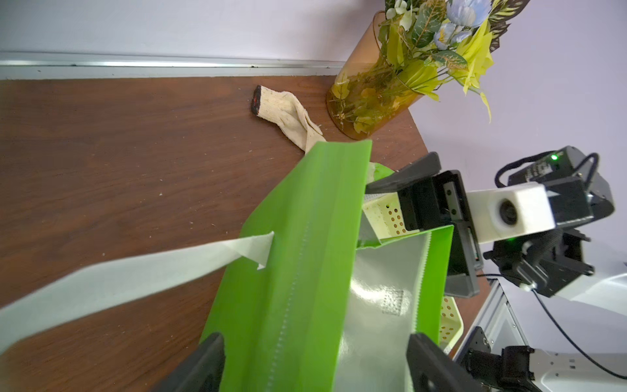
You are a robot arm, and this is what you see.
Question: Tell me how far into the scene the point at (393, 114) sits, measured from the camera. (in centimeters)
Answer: 47.5 cm from the camera.

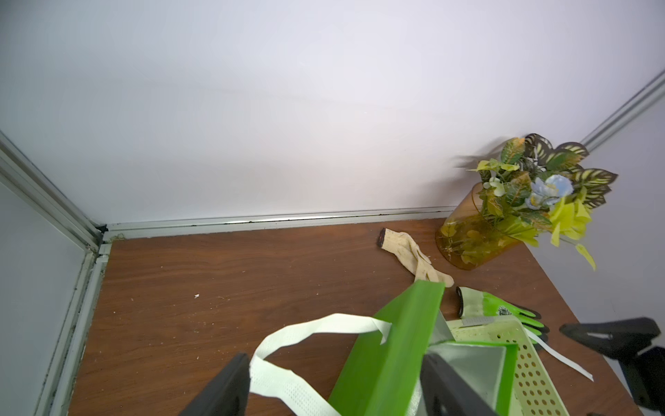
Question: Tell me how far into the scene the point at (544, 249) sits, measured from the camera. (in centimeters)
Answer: 76.1 cm from the camera.

